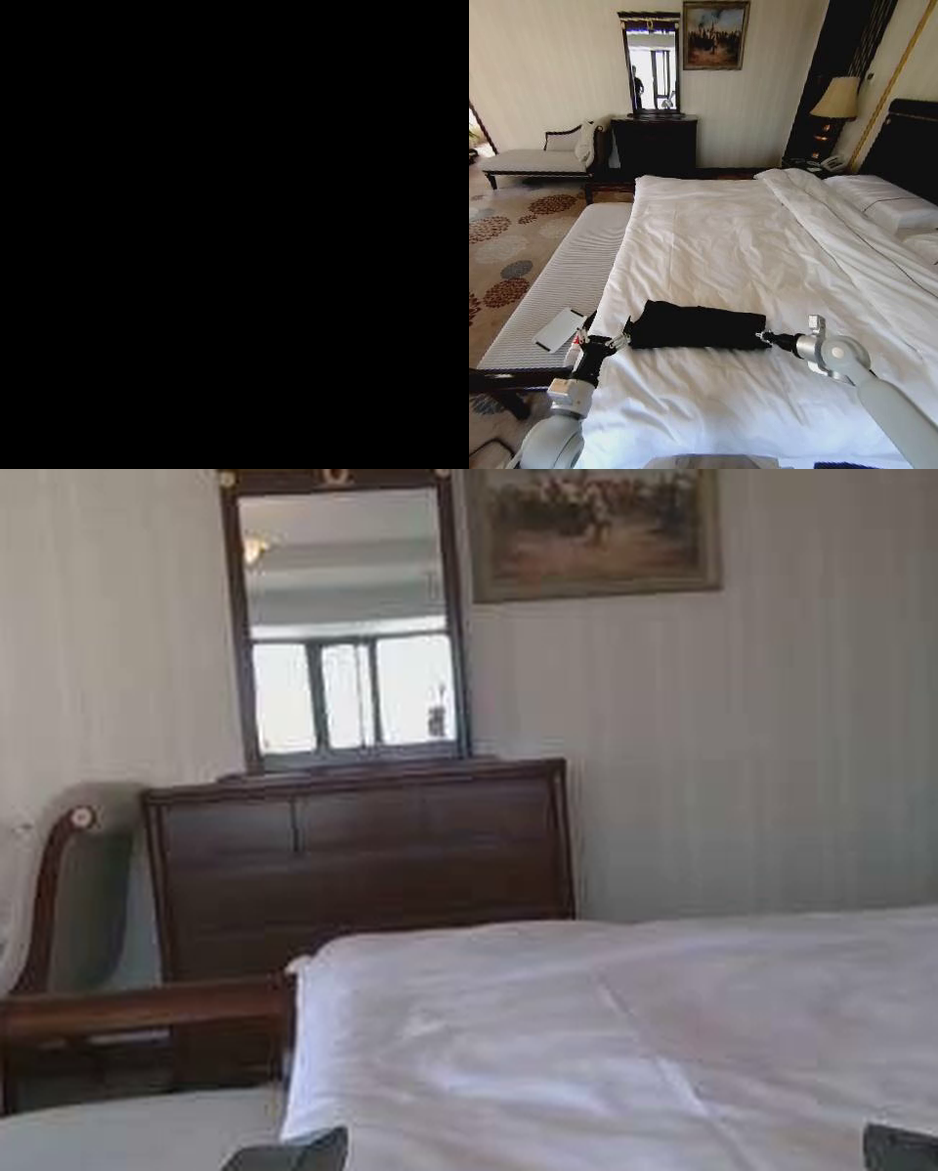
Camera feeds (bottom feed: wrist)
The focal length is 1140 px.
### What's the depth of the dark dresser at (364,862) in this frame?
3.1 m

### distance camera point (7,971)
2.8 m

### How far is point (476,816) away from the dark dresser at (364,862)?
0.3 m

### how much further back is point (888,827) compared to point (300,827)
0.6 m

### What's the depth to point (913,714)?
3.7 m

